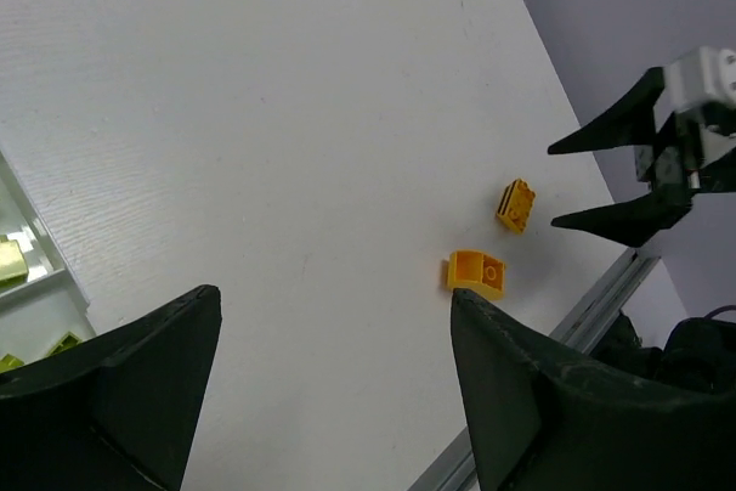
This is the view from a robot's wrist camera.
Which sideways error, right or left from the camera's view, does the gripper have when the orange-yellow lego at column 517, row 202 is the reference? left
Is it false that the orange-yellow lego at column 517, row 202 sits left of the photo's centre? yes
